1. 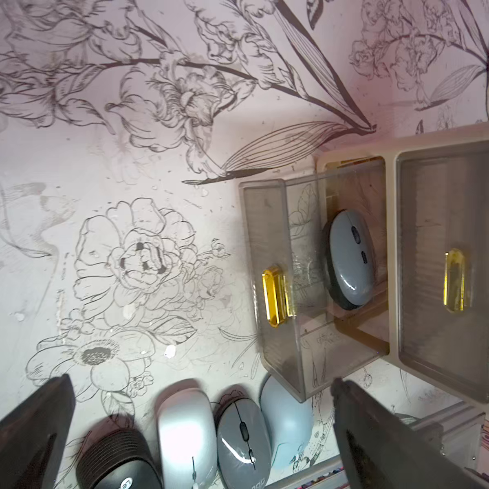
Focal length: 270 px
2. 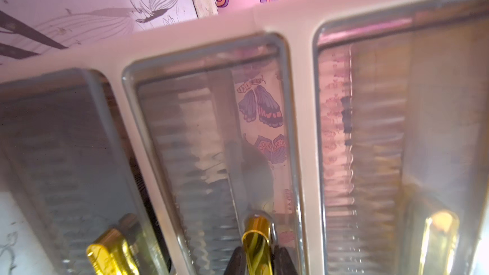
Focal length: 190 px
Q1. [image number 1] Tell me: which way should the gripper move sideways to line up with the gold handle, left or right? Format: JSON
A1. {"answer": "right"}

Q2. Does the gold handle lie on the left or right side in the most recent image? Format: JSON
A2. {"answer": "left"}

